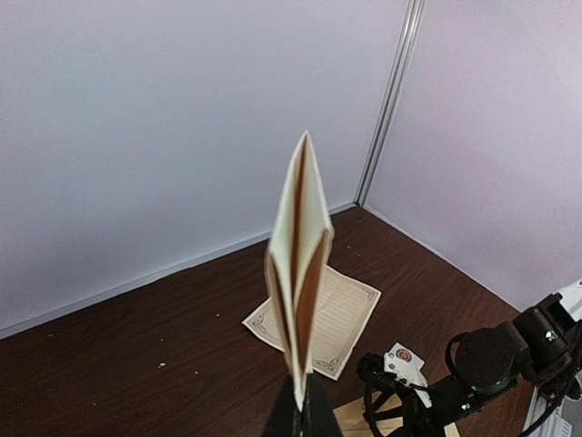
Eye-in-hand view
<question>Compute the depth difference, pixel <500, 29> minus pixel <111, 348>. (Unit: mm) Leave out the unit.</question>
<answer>157</answer>
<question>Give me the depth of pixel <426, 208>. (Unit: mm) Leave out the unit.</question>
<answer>879</answer>
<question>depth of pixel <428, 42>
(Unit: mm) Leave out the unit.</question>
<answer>714</answer>
